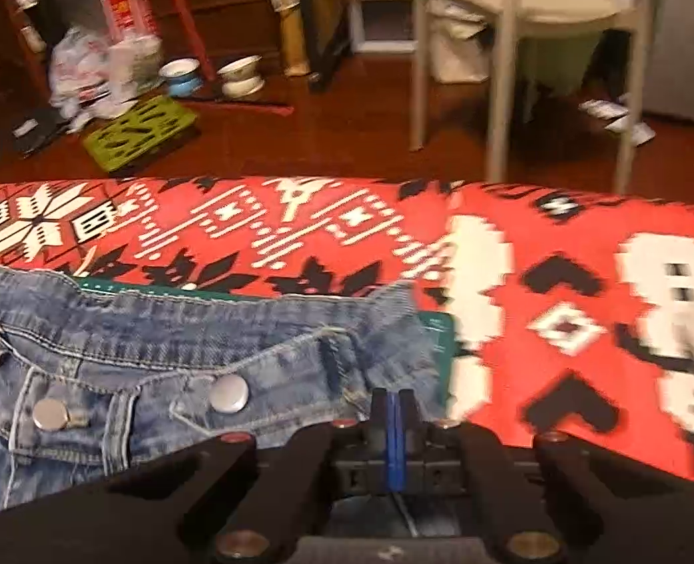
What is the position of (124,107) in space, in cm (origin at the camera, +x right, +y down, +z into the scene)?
(-81.2, -62.3, 158.2)

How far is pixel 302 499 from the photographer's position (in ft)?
0.23

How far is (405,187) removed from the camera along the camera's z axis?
0.962 feet

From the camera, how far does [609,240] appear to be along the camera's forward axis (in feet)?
0.80

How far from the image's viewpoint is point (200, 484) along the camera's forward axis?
7.5 centimetres

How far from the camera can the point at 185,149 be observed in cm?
132.0

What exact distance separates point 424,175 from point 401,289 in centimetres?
95.2

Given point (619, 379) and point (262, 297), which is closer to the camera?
point (619, 379)

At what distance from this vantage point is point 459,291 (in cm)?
23.4

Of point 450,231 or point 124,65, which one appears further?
point 124,65

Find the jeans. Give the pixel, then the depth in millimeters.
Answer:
(155, 375), 210 millimeters

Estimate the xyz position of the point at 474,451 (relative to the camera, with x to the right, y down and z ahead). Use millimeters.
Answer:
(23, 31, 86)

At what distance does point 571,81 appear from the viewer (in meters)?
1.24

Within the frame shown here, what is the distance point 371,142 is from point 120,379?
111.3 centimetres

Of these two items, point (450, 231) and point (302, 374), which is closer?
point (302, 374)

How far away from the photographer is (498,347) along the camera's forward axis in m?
0.21

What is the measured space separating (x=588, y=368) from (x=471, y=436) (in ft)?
0.42

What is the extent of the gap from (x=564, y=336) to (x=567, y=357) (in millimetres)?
12
